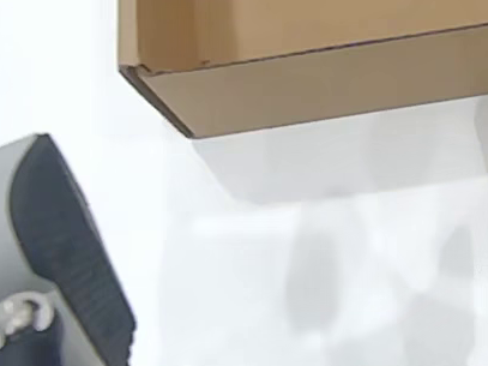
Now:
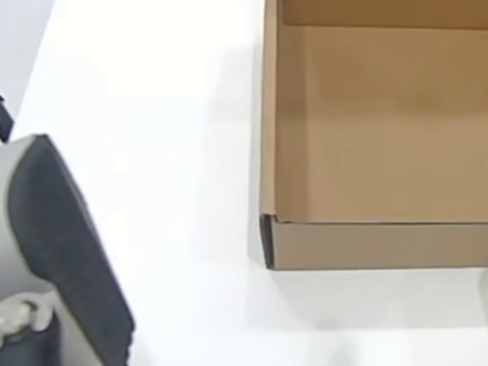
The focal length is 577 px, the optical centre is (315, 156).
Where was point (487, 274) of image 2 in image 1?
[484, 103]
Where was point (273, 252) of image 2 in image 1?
[178, 116]
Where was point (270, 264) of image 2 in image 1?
[187, 132]
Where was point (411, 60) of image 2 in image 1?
out of view
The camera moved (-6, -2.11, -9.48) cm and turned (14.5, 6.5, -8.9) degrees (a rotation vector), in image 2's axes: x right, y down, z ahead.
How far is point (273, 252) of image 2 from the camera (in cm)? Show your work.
Match in image 1: (178, 116)
Lens distortion: small
Corrected for the turn = (178, 116) rotated by (-14.5, -6.5, 8.9) degrees = (101, 237)
Parallax in x = 101 - 273 = -172 px
Pixels from centre = 101 - 315 = -214 px
Depth = (focal length × move right - pixels from centre × move ahead) / parallax = (577 × (-6) - (-214) × (-9.48)) / (-172) = (-3462 - 2028.72) / (-172) = -5490.72 / (-172) = 31.9 cm
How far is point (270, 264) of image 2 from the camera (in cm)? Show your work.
Match in image 1: (187, 132)
Lens distortion: small
Corrected for the turn = (187, 132) rotated by (-14.5, -6.5, 8.9) degrees = (107, 255)
Parallax in x = 107 - 270 = -163 px
Pixels from centre = 107 - 315 = -208 px
Depth = (focal length × move right - pixels from centre × move ahead) / parallax = (577 × (-6) - (-208) × (-9.48)) / (-163) = (-3462 - 1971.84) / (-163) = -5433.84 / (-163) = 33.3 cm
